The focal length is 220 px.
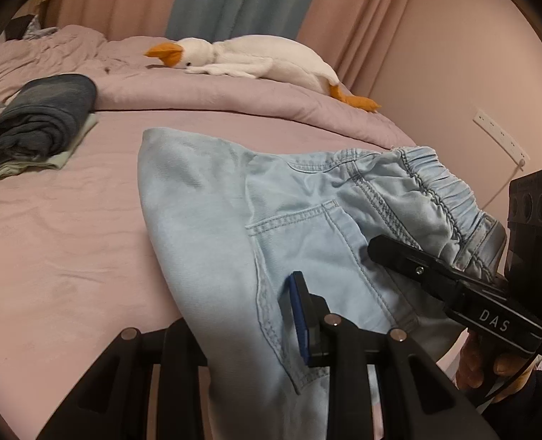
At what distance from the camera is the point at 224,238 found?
0.09 metres

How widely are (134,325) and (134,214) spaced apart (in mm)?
130

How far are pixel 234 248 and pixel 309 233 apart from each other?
0.06 metres

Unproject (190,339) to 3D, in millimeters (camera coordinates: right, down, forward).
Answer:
(-28, 41, 63)

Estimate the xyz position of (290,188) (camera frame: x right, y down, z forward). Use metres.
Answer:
(0.012, -0.020, 0.136)

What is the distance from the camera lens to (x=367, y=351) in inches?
2.46

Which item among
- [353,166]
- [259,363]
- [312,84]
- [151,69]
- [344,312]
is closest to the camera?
[259,363]

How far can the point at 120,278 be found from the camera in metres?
0.17

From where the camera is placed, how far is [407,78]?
1047mm

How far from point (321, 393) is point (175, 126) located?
1.487ft

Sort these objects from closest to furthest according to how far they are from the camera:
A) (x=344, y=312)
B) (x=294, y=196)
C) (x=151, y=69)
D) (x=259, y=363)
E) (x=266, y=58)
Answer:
(x=259, y=363), (x=344, y=312), (x=294, y=196), (x=151, y=69), (x=266, y=58)

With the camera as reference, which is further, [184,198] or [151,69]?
[151,69]

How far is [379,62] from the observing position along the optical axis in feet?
3.72

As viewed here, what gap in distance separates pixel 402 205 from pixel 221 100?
464 millimetres

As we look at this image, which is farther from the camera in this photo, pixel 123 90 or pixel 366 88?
pixel 366 88

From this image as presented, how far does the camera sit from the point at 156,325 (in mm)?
150

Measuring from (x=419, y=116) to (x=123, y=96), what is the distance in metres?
1.52

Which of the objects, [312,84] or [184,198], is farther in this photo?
[312,84]

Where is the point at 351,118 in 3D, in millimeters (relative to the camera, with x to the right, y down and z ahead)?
(259, -325, 615)

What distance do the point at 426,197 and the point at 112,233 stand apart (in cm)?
29.1

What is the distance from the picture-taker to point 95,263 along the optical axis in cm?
16.2

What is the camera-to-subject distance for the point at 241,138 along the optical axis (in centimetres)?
40.9

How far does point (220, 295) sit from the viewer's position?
7.4cm
